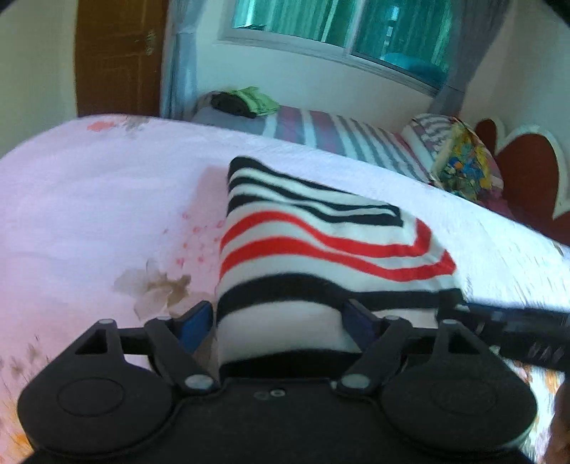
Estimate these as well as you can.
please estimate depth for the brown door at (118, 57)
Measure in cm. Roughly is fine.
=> around 126 cm
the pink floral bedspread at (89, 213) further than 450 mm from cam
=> no
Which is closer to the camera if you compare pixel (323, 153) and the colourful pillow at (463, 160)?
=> pixel (323, 153)
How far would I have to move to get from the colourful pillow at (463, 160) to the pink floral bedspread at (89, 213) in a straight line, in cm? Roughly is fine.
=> around 149 cm
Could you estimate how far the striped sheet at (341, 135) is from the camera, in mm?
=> around 1305 mm
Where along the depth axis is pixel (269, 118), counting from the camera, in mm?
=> around 1282 mm
